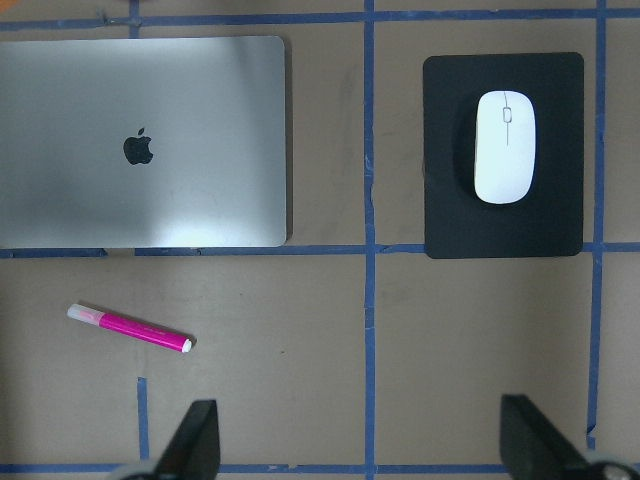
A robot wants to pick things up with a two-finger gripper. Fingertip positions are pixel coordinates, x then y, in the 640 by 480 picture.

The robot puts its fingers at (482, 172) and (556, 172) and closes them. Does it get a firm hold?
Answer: No

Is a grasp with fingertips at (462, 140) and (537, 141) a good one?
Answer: Yes

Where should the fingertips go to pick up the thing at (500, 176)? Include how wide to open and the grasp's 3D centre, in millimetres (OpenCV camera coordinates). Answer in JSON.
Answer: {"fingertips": [[460, 148], [538, 148]], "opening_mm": 79, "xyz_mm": [181, -94, 474]}

